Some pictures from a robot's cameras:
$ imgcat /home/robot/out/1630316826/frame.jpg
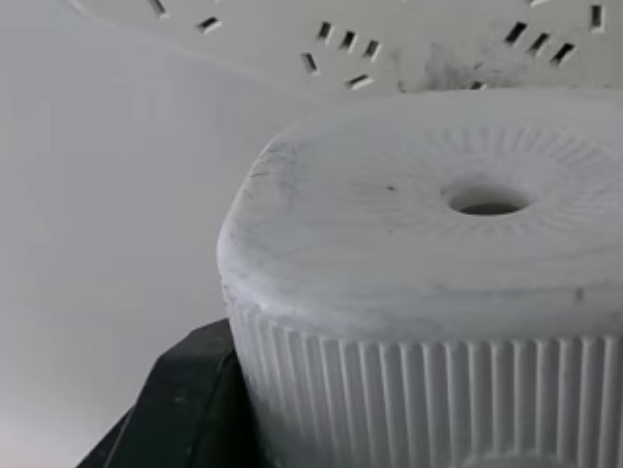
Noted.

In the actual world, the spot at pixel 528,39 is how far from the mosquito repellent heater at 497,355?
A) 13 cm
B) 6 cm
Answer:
A
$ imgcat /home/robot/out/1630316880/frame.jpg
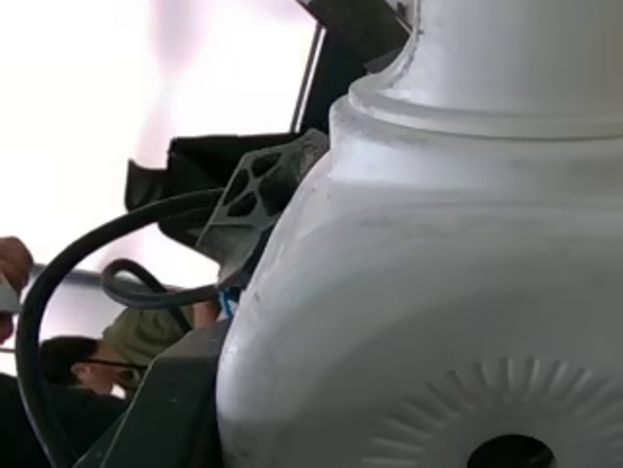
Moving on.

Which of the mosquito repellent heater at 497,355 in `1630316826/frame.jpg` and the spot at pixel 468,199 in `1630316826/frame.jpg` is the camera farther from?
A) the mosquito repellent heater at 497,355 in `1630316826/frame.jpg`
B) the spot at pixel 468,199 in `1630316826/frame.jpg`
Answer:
B
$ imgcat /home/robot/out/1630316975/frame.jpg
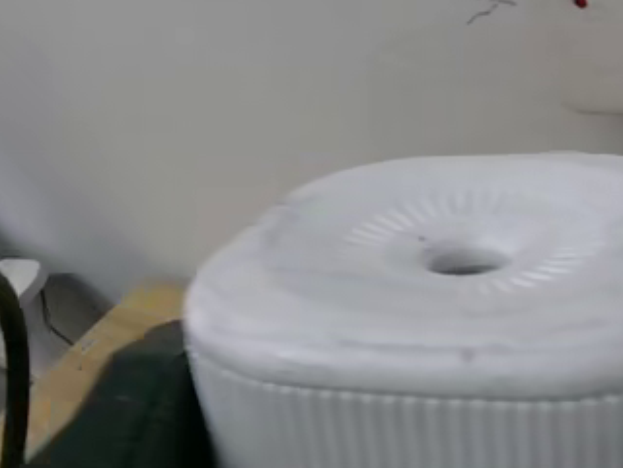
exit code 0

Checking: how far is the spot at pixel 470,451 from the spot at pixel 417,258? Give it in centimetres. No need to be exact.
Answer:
3 cm
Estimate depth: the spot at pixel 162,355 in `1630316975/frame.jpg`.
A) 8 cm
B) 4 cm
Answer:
A
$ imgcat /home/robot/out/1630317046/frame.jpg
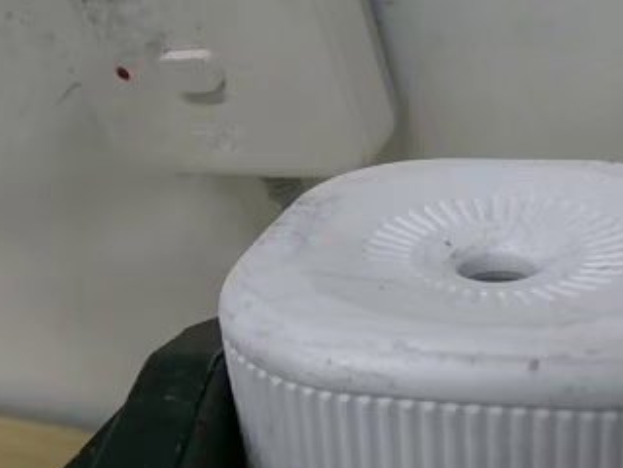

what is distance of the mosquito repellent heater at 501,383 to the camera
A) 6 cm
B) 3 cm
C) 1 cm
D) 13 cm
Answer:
A
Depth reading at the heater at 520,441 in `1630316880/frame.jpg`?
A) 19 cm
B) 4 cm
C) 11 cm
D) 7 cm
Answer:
D
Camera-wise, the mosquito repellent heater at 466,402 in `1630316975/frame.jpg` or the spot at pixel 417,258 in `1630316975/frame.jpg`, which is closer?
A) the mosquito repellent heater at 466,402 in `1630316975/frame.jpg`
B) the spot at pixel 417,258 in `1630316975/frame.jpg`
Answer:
A
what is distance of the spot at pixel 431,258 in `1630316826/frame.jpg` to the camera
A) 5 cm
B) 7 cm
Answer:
B
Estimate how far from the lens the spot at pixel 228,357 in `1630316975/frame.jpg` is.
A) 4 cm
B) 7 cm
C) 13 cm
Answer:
B
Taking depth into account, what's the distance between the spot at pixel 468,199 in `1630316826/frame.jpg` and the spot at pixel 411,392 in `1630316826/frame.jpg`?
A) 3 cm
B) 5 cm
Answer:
A
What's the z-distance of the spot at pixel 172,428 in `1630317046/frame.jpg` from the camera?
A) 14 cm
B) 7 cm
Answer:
B
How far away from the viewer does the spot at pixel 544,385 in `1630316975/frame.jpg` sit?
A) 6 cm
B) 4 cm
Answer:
A
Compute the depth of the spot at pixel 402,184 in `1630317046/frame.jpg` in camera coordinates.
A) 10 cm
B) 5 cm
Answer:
A
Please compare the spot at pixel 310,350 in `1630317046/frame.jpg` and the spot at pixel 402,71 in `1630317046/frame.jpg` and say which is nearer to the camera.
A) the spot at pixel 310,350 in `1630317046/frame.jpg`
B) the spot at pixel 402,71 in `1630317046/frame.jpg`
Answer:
A
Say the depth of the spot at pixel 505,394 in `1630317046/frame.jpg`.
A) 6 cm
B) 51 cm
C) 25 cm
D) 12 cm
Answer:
A
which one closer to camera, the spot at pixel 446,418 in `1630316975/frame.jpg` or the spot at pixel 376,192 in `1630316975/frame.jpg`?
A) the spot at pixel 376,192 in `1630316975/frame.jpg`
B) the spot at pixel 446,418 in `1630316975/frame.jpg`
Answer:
B
